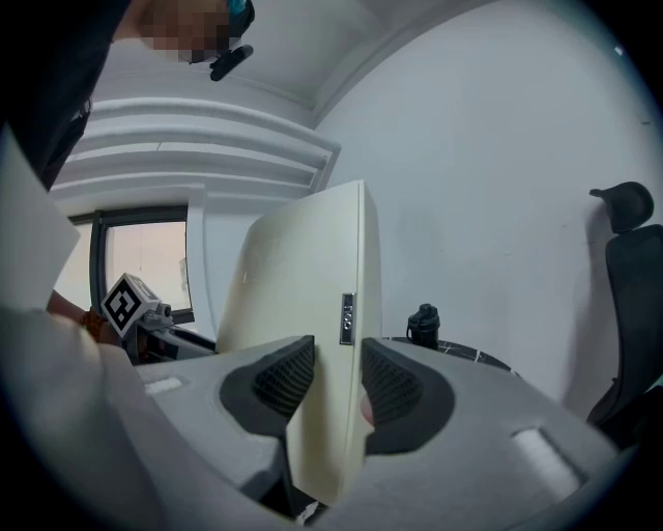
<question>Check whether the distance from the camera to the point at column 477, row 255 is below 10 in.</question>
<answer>nope</answer>
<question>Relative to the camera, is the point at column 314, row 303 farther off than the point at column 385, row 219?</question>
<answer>nope</answer>
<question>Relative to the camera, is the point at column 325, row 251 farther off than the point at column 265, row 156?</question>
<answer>nope</answer>
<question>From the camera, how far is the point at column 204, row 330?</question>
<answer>32.9 in</answer>
